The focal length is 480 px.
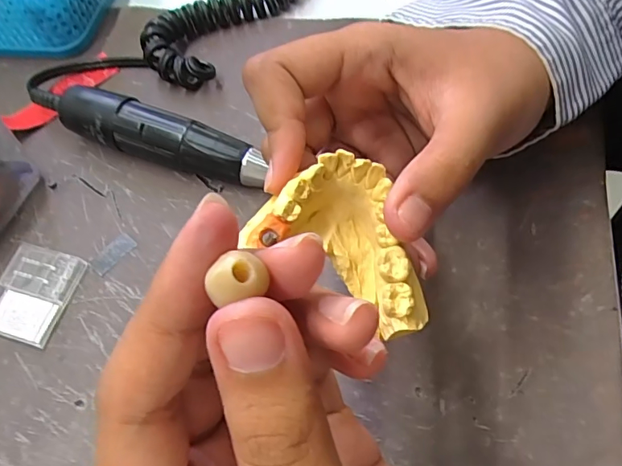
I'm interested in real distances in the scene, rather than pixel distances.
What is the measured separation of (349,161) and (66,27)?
0.232m

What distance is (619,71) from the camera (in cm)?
20.6

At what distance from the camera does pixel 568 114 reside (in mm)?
189

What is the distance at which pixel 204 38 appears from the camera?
29.9 cm

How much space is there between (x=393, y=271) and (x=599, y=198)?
0.150m

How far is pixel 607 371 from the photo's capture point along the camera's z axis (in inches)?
7.81

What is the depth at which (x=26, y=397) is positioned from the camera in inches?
8.21

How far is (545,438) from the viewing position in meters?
0.189

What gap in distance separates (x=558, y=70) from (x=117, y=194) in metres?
0.213

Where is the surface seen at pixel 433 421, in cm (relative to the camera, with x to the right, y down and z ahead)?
(5.0, 7.7, 19.5)

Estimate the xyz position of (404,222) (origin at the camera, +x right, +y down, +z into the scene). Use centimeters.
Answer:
(2.7, -0.3, 13.9)

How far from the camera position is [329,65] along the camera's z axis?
0.528 ft

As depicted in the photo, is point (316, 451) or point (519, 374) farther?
point (519, 374)

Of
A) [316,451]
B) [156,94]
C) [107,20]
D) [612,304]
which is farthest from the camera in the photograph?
[107,20]

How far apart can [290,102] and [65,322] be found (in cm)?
15.3

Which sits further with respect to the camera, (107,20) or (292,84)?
(107,20)

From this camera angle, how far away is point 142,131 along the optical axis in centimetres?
23.8

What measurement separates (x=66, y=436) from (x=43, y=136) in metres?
0.166

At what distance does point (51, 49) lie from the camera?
0.289 m

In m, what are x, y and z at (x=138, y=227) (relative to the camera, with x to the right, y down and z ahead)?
(-0.088, -0.003, 0.243)

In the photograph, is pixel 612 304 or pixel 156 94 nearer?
pixel 612 304

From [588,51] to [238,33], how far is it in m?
0.199

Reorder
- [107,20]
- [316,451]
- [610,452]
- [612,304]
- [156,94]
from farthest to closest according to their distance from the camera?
[107,20]
[156,94]
[612,304]
[610,452]
[316,451]
